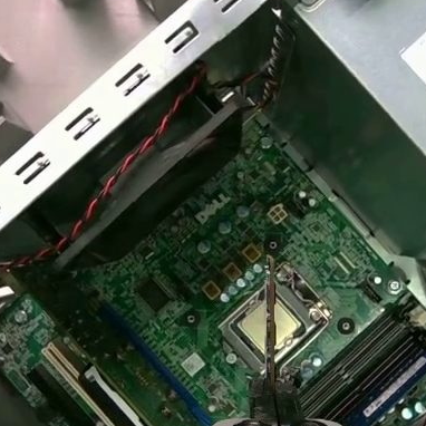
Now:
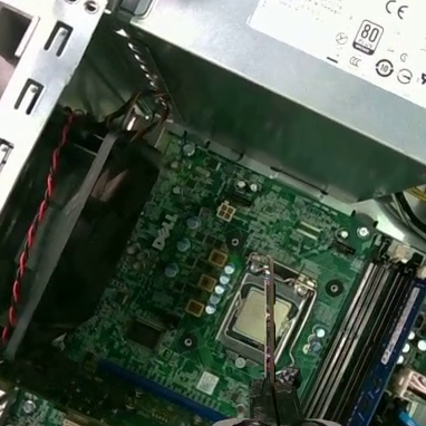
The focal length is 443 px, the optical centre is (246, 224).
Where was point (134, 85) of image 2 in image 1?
[248, 64]
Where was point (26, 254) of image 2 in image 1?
[115, 179]
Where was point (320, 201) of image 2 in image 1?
[366, 240]
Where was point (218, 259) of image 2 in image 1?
[251, 254]
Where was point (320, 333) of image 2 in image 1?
[316, 362]
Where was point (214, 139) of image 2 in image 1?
[291, 143]
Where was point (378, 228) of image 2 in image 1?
[409, 287]
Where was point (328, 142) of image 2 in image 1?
[418, 191]
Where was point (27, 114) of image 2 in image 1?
[173, 52]
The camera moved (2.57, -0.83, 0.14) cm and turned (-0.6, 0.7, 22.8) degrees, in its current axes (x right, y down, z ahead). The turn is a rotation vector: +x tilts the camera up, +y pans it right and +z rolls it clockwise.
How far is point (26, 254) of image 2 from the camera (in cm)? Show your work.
Same point in image 1: (115, 179)
Lens distortion: small
With the camera's turn undone = (115, 179) rotated by (0.6, -0.7, -22.8) degrees = (101, 230)
Shift in x = 101 − 26 = 75 px
Pixels from centre = 101 − 246 = -145 px
Depth = (focal length × move right − pixels from centre × move ahead) ÷ shift = (443 × 2.57 − (-145) × 0.14) ÷ 75 = (1138.51 − (-20.3)) ÷ 75 = 1158.81 ÷ 75 = 15.5 cm
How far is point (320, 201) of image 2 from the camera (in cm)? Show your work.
Same point in image 1: (366, 240)
Lens distortion: small
With the camera's turn undone = (366, 240) rotated by (0.6, -0.7, -22.8) degrees = (356, 189)
Shift in x = 356 − 320 = 36 px
Pixels from centre = 356 − 246 = 110 px
Depth = (focal length × move right − pixels from centre × move ahead) ÷ shift = (443 × 2.57 − 110 × 0.14) ÷ 36 = (1138.51 − 15.4) ÷ 36 = 1123.11 ÷ 36 = 31.2 cm
